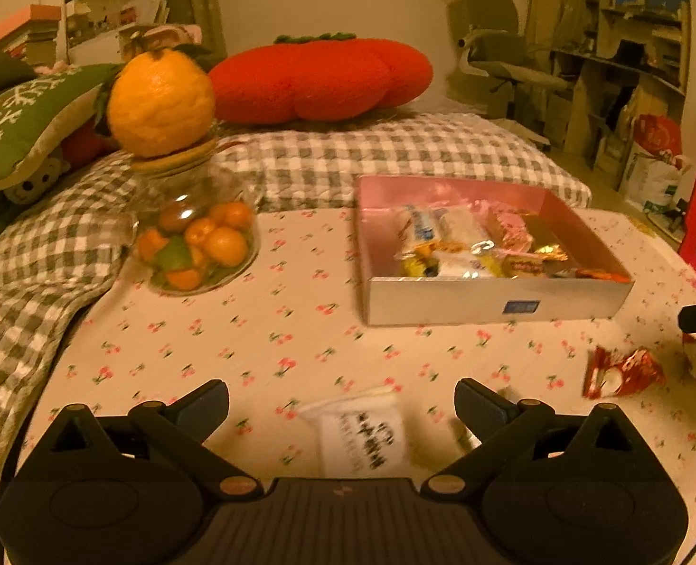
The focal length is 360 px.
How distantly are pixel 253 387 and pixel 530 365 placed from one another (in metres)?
0.201

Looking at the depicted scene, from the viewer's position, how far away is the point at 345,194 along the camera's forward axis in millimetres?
421

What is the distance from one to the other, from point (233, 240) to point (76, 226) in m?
0.188

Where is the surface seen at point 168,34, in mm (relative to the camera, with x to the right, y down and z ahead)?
(-409, -584, 590)

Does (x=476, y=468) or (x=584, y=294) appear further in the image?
(x=584, y=294)

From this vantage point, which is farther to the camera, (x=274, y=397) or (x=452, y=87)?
(x=452, y=87)

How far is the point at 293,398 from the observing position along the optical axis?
0.221m

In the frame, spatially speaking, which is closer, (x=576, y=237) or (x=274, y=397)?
(x=274, y=397)

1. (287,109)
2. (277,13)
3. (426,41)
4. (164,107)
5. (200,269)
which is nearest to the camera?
(164,107)

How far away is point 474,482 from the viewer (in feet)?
0.194

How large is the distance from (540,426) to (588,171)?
2.198 metres

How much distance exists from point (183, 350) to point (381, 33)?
2211mm

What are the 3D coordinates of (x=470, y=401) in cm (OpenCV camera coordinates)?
(4.5, 4.3, 11.7)

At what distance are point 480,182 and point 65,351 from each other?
18.16 inches

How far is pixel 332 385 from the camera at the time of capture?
0.753ft

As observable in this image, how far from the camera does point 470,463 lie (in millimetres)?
65

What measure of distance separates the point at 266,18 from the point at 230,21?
0.720ft

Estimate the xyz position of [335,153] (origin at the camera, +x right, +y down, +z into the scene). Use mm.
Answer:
(-15, -159, 416)

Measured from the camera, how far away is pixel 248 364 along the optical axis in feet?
0.795

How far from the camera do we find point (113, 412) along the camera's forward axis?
200 mm

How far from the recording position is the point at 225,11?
1575 mm

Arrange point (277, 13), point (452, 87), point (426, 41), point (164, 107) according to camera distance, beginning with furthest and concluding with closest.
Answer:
point (452, 87), point (426, 41), point (277, 13), point (164, 107)

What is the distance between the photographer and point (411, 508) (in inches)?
2.02
